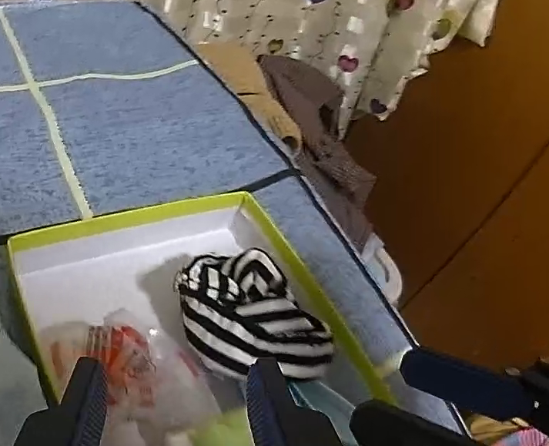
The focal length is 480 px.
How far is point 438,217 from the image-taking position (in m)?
1.014

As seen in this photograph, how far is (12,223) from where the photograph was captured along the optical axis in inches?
9.79

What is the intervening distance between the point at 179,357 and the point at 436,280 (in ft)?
3.056

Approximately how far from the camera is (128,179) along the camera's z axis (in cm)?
31.3

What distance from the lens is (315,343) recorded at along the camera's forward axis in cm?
22.4

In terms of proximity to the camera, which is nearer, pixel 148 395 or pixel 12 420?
pixel 12 420

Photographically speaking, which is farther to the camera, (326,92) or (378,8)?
(326,92)

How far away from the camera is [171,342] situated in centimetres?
22.7

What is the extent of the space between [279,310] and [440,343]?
37.50 inches

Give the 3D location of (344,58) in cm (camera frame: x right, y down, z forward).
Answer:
(14.8, -32.0, 89.2)

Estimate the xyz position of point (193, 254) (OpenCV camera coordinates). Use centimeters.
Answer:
(-5.0, 1.9, 28.9)

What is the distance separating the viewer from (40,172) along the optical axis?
284mm

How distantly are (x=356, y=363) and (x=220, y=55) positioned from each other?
0.477 m

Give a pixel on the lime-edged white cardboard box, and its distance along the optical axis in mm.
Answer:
(256, 215), 297 mm

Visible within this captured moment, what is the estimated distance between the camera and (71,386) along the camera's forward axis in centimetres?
9.5

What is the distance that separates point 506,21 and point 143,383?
3.036 ft

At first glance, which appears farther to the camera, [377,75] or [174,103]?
[377,75]

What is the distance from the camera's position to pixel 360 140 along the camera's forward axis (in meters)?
1.136
